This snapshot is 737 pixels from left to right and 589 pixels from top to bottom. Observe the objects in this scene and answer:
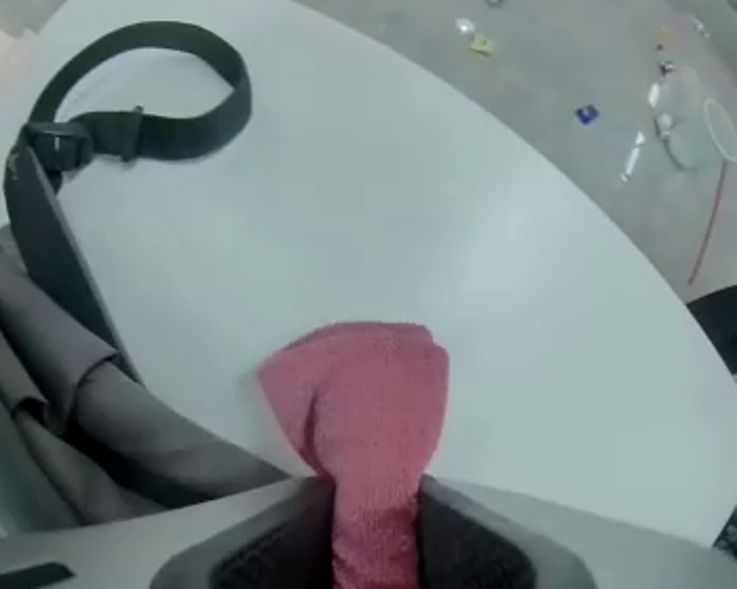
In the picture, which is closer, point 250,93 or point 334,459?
point 334,459

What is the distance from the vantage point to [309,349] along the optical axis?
102mm

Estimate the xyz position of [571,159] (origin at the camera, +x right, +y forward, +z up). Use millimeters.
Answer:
(745, 1033, 517)

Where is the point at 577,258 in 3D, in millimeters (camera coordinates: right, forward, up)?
(123, 168, 23)

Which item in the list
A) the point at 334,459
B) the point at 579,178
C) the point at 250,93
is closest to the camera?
the point at 334,459

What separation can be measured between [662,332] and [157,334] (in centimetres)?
31.2

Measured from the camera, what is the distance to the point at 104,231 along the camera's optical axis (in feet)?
0.494

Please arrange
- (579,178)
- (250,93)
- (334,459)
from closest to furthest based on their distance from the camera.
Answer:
(334,459) < (250,93) < (579,178)

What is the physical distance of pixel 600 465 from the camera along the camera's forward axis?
0.165 meters

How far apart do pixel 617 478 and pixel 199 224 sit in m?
0.307

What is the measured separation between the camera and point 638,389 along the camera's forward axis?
0.168 m

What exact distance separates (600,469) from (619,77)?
1.716m

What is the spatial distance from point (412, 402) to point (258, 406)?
9.5cm

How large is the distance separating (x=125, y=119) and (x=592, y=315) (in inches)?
11.22

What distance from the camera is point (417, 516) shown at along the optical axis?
0.260 feet

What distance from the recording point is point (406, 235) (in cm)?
16.3

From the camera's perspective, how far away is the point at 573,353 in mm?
166

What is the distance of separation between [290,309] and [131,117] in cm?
13.5

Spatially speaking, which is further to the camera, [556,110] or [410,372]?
[556,110]

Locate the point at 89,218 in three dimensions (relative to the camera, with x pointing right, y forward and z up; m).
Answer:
(-0.159, 0.150, 0.047)

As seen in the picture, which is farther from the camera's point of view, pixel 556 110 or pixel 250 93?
pixel 556 110

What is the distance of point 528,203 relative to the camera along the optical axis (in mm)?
168

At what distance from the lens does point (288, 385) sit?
0.330 ft
